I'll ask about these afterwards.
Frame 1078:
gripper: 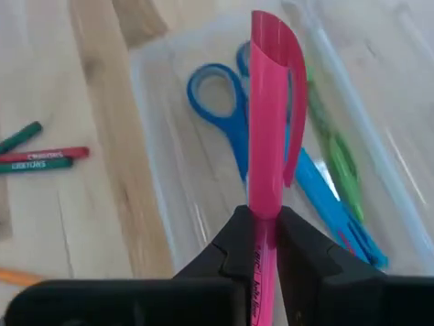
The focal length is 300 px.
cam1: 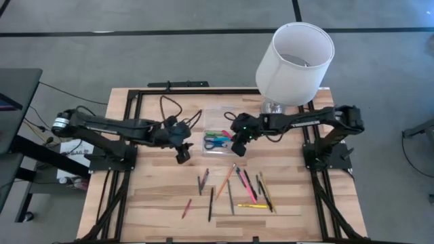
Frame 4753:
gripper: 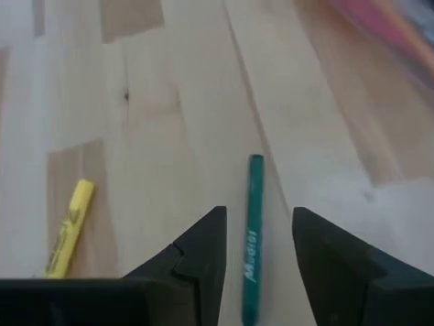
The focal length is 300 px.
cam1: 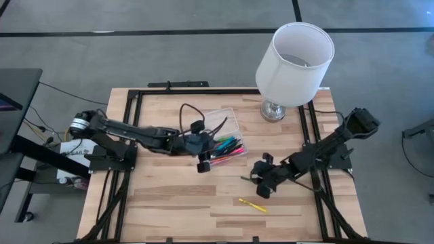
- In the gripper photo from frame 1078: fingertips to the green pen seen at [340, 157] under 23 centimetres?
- yes
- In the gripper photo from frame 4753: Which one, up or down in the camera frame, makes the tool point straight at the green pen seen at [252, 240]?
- Camera frame says down.
